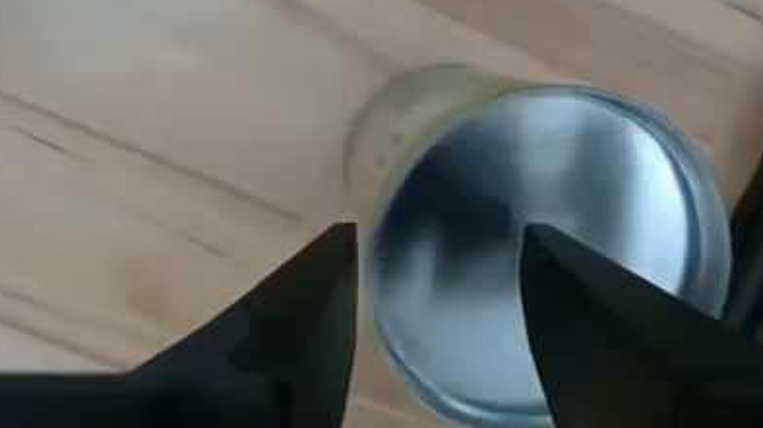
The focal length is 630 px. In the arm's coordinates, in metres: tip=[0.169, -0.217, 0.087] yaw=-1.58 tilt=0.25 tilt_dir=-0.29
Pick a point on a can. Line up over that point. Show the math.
Can: pixel (483, 152)
Spot straight below the gripper: (439, 250)
Offset right in the picture ≈ 0.008 m
Offset up in the picture ≈ 0.017 m
Picture right, in the arm's axes = (cos(yaw), sin(yaw)) = (cos(-1.58), sin(-1.58)) = (-0.009, -1.000)
Picture up, in the arm's axes = (-sin(yaw), cos(yaw)) = (1.000, -0.009)
Move = offset right · picture right + offset up · picture up = 0.008 · (-0.009, -1.000) + 0.017 · (1.000, -0.009) = (0.017, -0.008) m
New position = tip + move = (0.169, -0.217) + (0.017, -0.008) = (0.186, -0.225) m
Length of the move = √(0.017² + (-0.008)²) = 0.019 m
Lined up already (within 0.02 m)? 0.019 < 0.02, so yes
